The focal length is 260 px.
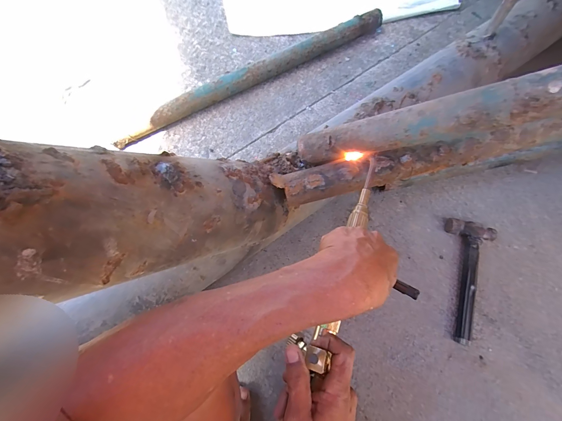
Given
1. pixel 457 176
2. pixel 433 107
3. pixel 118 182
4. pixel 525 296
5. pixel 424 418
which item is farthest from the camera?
pixel 457 176

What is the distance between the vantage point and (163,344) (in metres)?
0.191

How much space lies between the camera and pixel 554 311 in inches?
22.29

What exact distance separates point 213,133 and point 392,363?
73.4 centimetres

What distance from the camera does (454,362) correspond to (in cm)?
54.0

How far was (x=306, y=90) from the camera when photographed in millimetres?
809

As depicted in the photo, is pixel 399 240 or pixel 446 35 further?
pixel 446 35

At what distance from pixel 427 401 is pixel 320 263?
0.510 metres

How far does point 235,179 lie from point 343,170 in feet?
0.596

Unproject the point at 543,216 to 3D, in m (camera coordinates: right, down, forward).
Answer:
(0.649, 0.014, 0.643)

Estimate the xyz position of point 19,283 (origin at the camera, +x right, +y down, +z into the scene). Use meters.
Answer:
(-0.203, 0.056, 0.200)

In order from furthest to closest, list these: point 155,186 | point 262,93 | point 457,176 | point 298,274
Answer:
point 262,93 > point 457,176 > point 155,186 > point 298,274

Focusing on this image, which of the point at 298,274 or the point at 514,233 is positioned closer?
the point at 298,274

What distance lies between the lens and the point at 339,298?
211 millimetres

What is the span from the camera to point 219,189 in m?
0.360

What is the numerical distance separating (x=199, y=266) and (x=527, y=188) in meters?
0.827

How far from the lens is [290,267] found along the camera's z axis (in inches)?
9.44

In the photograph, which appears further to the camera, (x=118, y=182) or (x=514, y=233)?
(x=514, y=233)

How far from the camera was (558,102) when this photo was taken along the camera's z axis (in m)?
0.299

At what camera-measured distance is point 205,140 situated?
2.474 feet

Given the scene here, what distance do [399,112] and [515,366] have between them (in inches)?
22.51

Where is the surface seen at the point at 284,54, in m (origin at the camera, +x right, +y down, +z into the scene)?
(0.012, -0.491, 0.798)

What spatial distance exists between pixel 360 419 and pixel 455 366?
0.222m
